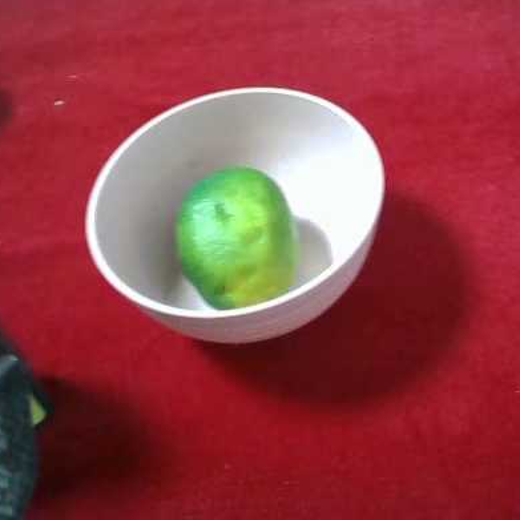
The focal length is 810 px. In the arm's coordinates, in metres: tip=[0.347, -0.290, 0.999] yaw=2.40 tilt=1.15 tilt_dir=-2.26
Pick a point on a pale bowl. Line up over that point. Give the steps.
Pale bowl: at (337, 141)
Spot straight below the gripper: below the picture
Error right in the picture ≈ -0.002 m
Error up in the picture ≈ 0.266 m
Picture right, in the arm's axes = (cos(yaw), sin(yaw)) = (cos(2.40), sin(2.40)) = (-0.737, 0.675)
Picture up, in the arm's axes = (-sin(yaw), cos(yaw)) = (-0.675, -0.737)
Move = error right × picture right + error up × picture up = -0.002 × (-0.737, 0.675) + 0.266 × (-0.675, -0.737) = (-0.178, -0.197) m
New position = tip + move = (0.347, -0.290) + (-0.178, -0.197) = (0.169, -0.487) m
Length of the move = √((-0.178)² + (-0.197)²) = 0.266 m
Already lined up (within 0.02 m)? 0.266 ≥ 0.02, so no
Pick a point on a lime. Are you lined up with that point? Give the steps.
Lime: at (237, 236)
Spot straight below the gripper: below the picture
Error right in the picture ≈ -0.055 m
Error up in the picture ≈ 0.204 m
Picture right, in the arm's axes = (cos(yaw), sin(yaw)) = (cos(2.40), sin(2.40)) = (-0.737, 0.675)
Picture up, in the arm's axes = (-sin(yaw), cos(yaw)) = (-0.675, -0.737)
Move = error right × picture right + error up × picture up = -0.055 × (-0.737, 0.675) + 0.204 × (-0.675, -0.737) = (-0.097, -0.187) m
New position = tip + move = (0.347, -0.290) + (-0.097, -0.187) = (0.250, -0.477) m
Length of the move = √((-0.097)² + (-0.187)²) = 0.211 m
Lined up (within 0.02 m)? 0.211 ≥ 0.02, so no
